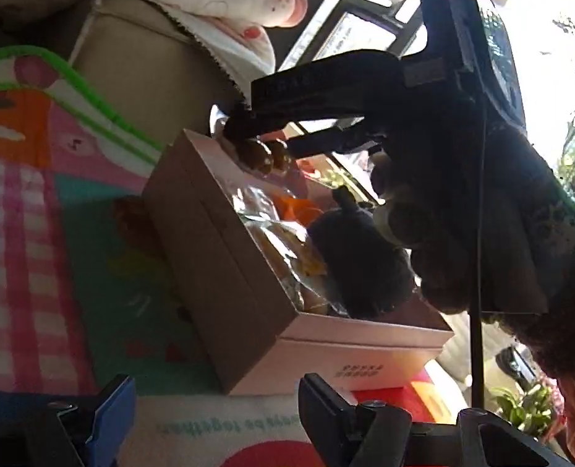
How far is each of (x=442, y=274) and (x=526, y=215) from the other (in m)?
0.05

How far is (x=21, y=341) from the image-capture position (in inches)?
7.44

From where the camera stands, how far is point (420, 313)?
1.251 feet

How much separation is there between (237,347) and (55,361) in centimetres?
9.9

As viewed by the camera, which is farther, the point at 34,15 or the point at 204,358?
the point at 34,15

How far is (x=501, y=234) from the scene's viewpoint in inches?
7.46

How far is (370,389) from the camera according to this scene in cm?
34.6

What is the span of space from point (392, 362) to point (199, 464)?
17.7cm

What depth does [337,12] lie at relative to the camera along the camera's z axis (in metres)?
3.17

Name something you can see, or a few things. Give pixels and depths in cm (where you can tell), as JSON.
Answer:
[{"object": "packet", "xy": [264, 157]}, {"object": "open pink box", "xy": [215, 259], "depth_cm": 28.0}, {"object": "black plush toy", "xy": [363, 259]}]

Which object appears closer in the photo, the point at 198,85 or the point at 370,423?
the point at 370,423

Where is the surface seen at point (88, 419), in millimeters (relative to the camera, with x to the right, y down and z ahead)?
(-44, 41, 90)

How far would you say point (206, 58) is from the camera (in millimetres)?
454

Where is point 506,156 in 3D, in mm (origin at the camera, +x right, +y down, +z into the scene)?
(98, -35, 188)

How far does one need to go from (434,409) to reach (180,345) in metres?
0.26

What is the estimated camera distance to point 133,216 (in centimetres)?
33.8

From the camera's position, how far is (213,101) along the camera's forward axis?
48.8cm

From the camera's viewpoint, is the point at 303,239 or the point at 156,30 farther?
the point at 156,30
